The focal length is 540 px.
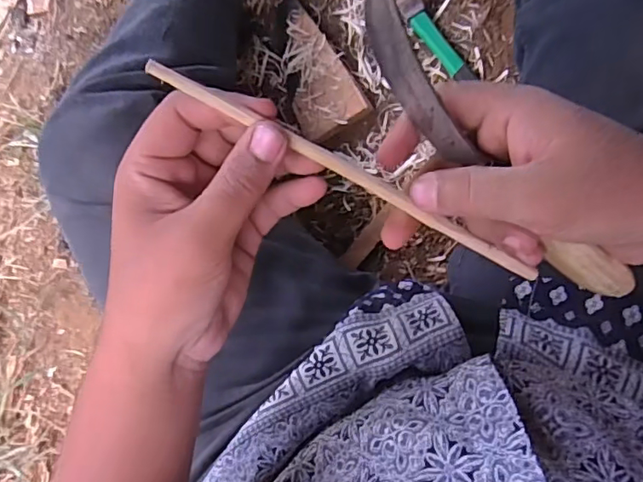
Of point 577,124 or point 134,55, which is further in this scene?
point 134,55

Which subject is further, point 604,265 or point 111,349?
point 604,265

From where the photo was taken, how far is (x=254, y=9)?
748 millimetres

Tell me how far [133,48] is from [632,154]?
459mm

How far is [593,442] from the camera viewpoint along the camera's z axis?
0.254 m

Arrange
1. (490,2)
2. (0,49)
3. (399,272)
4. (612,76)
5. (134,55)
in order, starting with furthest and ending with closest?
(0,49), (490,2), (399,272), (134,55), (612,76)

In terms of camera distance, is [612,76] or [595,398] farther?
[612,76]

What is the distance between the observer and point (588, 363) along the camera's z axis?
13.54 inches

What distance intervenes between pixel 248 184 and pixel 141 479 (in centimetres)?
15.9

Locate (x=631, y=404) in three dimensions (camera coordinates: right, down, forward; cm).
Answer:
(16.5, 8.7, 28.2)

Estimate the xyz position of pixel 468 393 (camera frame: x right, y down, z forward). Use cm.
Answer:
(7.7, 7.9, 27.7)

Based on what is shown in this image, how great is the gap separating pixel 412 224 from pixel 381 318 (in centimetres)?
9.2

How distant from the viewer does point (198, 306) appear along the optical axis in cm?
24.9

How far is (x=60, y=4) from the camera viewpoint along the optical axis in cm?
100.1

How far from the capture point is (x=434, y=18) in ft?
2.212

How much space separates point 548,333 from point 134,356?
0.864 ft

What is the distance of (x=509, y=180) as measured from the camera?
9.54 inches

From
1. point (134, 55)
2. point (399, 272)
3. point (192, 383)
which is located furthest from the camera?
point (399, 272)

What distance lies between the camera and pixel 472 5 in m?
0.667

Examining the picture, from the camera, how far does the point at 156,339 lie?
24.6 cm

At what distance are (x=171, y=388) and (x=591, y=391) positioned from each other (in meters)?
0.223

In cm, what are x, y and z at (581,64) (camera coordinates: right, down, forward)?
(21.0, -14.2, 43.8)

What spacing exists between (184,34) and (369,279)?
31.5cm
